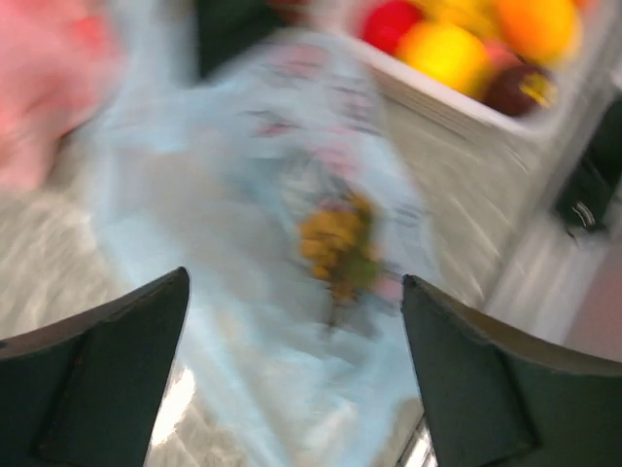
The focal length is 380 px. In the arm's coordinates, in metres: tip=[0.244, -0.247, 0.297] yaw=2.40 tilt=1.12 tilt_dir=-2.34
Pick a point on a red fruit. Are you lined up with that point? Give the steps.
Red fruit: pixel (392, 19)
Spot straight below the gripper: (292, 313)
Gap right in the image ~ 0.102 m
Gap up in the image ~ 0.310 m
Image right, in the arm's axes = (cos(yaw), sin(yaw)) = (cos(2.40), sin(2.40)) = (-0.737, 0.675)
Image up, in the arm's axes = (-sin(yaw), cos(yaw)) = (-0.675, -0.737)
Move = gap right * image right + gap up * image up = 0.102 * (-0.737, 0.675) + 0.310 * (-0.675, -0.737) = (-0.284, -0.160) m
Goal = tip + move = (0.244, -0.247) + (-0.284, -0.160) = (-0.040, -0.407) m
Length of the move = sqrt((-0.284)**2 + (-0.160)**2) = 0.326 m
Lined up (within 0.02 m)? 0.326 >= 0.02, so no
